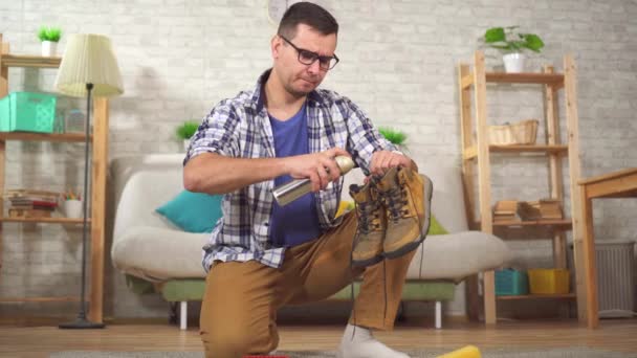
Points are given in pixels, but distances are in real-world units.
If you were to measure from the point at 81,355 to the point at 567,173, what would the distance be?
3721 millimetres

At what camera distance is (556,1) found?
5.31 m

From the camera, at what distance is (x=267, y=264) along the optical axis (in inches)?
81.6

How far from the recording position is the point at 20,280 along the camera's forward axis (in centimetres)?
452

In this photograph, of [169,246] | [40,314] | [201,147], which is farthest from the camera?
[40,314]

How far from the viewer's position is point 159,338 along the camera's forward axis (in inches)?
132

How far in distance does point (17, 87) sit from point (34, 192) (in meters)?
0.83

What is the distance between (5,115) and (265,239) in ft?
8.84

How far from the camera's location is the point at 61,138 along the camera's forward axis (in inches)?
172

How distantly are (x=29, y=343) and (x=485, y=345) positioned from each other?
6.07ft

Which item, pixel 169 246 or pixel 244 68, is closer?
pixel 169 246

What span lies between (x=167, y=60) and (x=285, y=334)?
7.03 feet

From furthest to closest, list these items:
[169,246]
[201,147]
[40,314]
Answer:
[40,314] → [169,246] → [201,147]

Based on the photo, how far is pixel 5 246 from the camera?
4527 millimetres

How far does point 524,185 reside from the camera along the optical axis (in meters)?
5.15

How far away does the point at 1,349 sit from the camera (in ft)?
9.29

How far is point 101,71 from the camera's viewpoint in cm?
419

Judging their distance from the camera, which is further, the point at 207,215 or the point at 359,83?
the point at 359,83

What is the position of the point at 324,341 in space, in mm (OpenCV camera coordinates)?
(25, 699, 3186)

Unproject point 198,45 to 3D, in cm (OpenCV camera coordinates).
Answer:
(-79, -88, 489)

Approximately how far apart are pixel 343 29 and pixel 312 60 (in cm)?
311

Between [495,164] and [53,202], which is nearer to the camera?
[53,202]

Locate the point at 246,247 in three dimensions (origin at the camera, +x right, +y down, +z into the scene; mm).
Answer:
(-207, 198, 2139)
